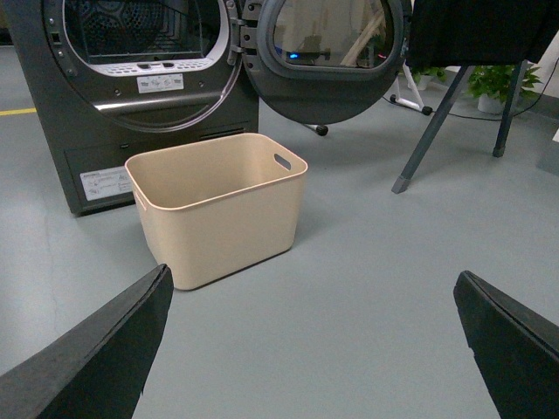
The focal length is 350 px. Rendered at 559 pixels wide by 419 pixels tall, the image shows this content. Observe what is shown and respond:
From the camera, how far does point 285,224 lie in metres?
0.870

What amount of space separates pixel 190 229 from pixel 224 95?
19.15 inches

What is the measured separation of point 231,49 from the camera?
0.968 meters

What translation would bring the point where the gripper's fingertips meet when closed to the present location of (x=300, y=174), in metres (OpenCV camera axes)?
(0.039, -0.112, 0.705)

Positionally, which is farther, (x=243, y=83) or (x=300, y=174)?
(x=243, y=83)

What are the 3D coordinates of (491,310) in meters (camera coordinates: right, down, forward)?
(0.052, 0.024, 0.085)

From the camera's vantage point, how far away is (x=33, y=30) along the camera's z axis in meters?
0.775

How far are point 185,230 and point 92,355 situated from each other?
0.663 meters

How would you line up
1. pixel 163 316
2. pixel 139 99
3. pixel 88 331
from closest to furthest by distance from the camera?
pixel 88 331
pixel 163 316
pixel 139 99

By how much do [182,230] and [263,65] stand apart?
55.1cm

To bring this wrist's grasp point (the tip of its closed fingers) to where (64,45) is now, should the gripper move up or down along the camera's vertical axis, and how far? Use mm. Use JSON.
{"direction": "up", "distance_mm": 415}

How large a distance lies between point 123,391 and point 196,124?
1006mm

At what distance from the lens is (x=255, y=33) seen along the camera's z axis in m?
0.949

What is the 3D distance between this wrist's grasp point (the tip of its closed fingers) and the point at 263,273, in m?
0.795

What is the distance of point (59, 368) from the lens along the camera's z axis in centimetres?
6.2

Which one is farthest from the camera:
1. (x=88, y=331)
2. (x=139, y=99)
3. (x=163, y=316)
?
(x=139, y=99)

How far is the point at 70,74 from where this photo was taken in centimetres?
83.7

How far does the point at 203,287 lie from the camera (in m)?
0.829

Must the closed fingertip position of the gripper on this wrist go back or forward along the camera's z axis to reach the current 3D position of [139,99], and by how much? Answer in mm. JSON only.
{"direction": "forward", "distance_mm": 828}

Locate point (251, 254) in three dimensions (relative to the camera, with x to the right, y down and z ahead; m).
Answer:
(-0.066, 0.098, 0.860)

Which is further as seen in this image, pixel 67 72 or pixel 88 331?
pixel 67 72

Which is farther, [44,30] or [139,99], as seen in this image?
[139,99]

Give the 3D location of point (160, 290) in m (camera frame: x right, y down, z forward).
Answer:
(-0.031, 0.020, 0.092)

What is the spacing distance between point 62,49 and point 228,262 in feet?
2.081

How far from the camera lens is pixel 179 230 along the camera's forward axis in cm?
70.5

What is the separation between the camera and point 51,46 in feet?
2.643
